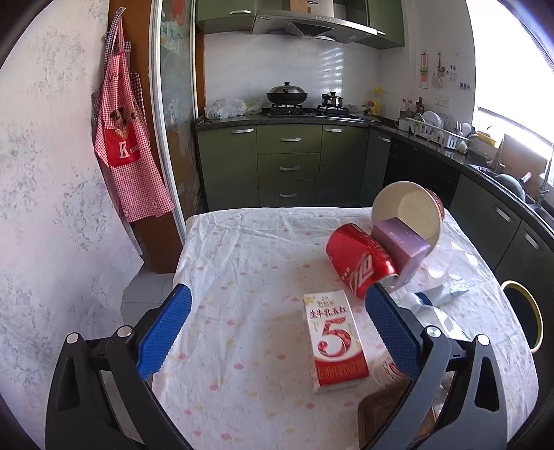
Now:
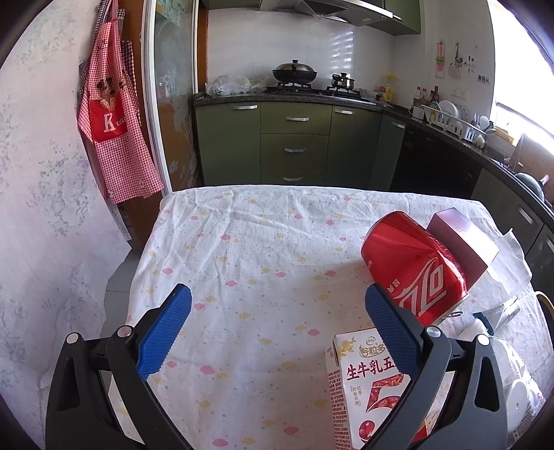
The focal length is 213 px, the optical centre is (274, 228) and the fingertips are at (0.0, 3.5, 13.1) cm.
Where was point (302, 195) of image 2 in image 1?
[288, 215]
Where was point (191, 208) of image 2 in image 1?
[212, 226]
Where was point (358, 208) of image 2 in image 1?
[329, 222]
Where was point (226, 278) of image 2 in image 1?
[239, 270]
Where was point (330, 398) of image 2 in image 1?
[305, 337]
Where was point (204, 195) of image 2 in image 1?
[220, 217]
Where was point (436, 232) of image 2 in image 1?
[375, 236]
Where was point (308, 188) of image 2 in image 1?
[293, 209]
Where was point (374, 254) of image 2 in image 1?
[333, 252]
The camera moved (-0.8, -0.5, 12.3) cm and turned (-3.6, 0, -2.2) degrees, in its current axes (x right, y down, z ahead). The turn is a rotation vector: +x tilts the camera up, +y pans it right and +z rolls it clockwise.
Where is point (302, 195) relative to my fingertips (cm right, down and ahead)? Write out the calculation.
Match in image 1: (288, 215)
Lens distortion: small
With the camera's turn undone = (288, 215) rotated by (3.6, 0, 2.2) degrees = (289, 202)
Parallax in x = 289 − 302 = -13 px
Pixels from centre = 289 − 274 = 15 px
Depth = (focal length × move right − pixels from centre × move ahead) / parallax = (213 × (-0.8) − 15 × 12.3) / (-13) = (-170.4 − 184.5) / (-13) = -354.9 / (-13) = 27.3 cm
Right of the camera = (x − centre x) × depth / focal length = (302 − 274) × 27.3 / 213 = 3.6 cm
Down from the camera = (y − centre y) × depth / focal length = (195 − 228) × 27.3 / 213 = -4.2 cm
Offset = (right, down, depth) − fingertips = (3.6, -4.2, 27.3) − (0.0, 3.5, 13.1) = (3.6, -7.7, 14.2) cm
Between the fingers? no
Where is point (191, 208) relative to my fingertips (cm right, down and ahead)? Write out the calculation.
Match in image 1: (212, 226)
Lens distortion: too large to triangulate
Estimated depth ≈ 25.4 cm
Right of the camera ≈ -10.4 cm
Down from the camera ≈ -2.5 cm
Offset = (right, down, depth) − fingertips = (-10.4, -2.5, 25.4) − (0.0, 3.5, 13.1) = (-10.4, -6.0, 12.3) cm
Between the fingers? no
